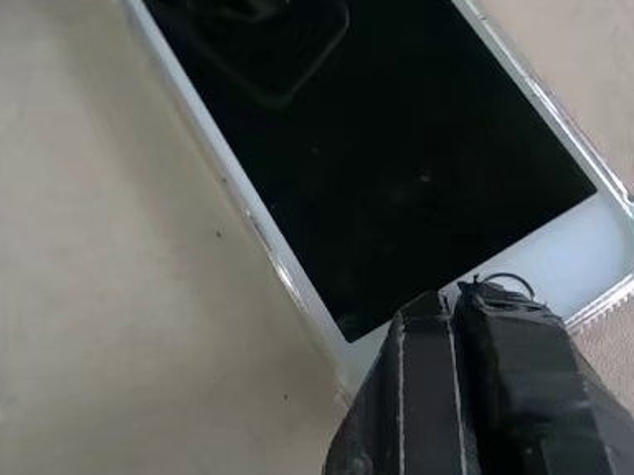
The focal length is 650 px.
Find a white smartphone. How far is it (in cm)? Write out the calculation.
Location: (400, 162)
Endpoints: (225, 181), (490, 24)
Apparent size = √((490 - 225)² + (181 - 24)²) = 308 px
Physical size ≈ 5.5 cm
Distance = focal length × physical size / apparent size = 650 × 5.5 / 308 = 11.6 cm
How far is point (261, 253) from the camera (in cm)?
10.8
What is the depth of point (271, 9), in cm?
12.0
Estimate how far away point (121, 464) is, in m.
0.100
